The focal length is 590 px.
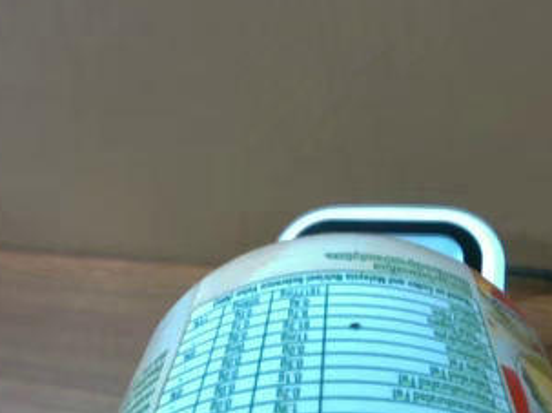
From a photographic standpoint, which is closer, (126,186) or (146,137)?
(146,137)

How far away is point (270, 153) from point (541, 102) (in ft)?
0.43

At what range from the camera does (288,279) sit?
0.267 ft

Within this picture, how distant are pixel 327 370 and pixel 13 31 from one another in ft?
0.99

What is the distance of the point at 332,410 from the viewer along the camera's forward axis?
2.35 inches

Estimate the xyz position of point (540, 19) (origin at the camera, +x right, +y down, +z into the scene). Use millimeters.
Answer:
(99, -70, 215)

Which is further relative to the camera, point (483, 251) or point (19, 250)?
point (19, 250)

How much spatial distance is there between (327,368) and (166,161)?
27.9 centimetres

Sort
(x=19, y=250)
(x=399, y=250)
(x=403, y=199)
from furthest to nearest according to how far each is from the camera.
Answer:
(x=19, y=250) → (x=403, y=199) → (x=399, y=250)

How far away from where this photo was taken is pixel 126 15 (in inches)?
11.15

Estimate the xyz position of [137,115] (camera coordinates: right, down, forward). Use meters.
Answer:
(-0.070, -0.046, 0.320)

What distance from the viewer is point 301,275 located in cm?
8.1

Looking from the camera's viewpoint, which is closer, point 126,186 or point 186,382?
point 186,382

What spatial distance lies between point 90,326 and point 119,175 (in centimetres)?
8.9

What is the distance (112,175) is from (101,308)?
80mm

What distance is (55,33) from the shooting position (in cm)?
30.5

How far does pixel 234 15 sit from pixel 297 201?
10.1 centimetres

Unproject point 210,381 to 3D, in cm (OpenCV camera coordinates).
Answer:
(-0.7, 2.1, 6.9)

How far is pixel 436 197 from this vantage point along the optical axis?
11.25 inches

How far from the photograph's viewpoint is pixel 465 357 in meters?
0.07

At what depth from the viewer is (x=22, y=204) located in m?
0.41

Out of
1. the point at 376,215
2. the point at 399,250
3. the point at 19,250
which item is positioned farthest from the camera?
the point at 19,250

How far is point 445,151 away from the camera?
0.876 feet
